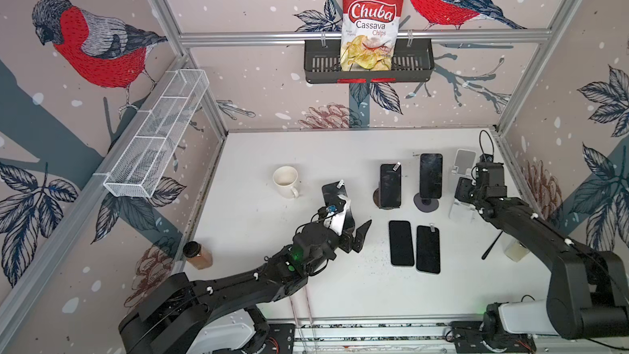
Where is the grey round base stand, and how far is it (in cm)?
(427, 204), 100.4 cm
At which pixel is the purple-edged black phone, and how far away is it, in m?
(390, 180), 0.957 m
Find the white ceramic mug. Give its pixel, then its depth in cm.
(285, 177), 100.2 cm
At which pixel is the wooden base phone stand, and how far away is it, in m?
(375, 195), 1.021 m
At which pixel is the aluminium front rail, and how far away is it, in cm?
(431, 340), 75.6 cm
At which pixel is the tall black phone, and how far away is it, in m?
(431, 180), 0.943 m
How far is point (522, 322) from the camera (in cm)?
58.2
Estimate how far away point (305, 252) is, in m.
0.595
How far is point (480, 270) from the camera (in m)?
0.875
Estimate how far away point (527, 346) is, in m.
0.728
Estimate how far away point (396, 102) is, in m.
1.198
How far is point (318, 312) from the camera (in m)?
0.793
